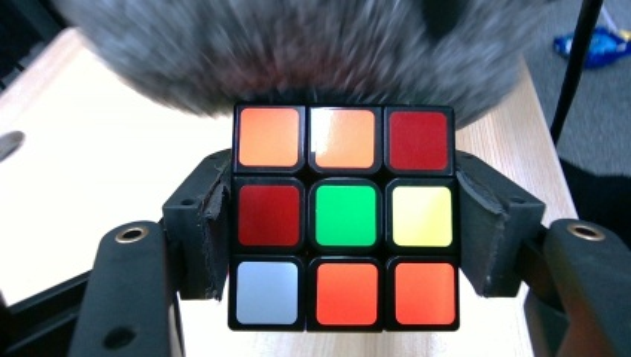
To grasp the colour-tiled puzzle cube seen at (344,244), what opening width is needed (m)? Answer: 0.061 meters
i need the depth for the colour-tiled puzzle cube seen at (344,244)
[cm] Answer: 8.6 centimeters
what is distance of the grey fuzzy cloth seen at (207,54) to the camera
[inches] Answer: 3.6 inches
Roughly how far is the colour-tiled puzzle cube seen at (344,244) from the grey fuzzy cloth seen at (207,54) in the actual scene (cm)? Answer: 6.6 centimeters
